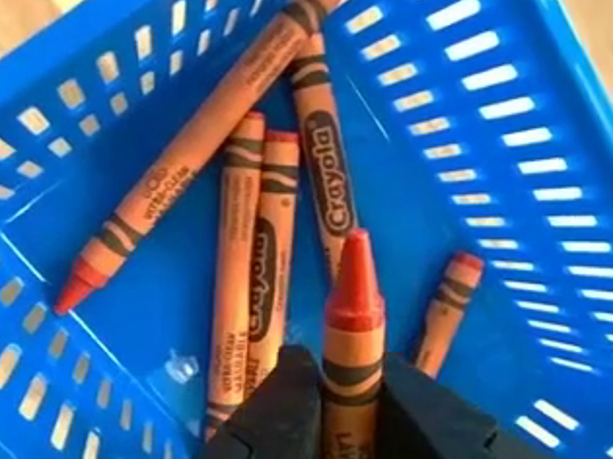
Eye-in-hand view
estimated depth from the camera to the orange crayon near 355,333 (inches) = 3.3
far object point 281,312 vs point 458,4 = point 281,312
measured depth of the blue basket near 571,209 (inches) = 5.2
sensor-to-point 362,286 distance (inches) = 3.4
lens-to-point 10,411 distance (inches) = 3.6
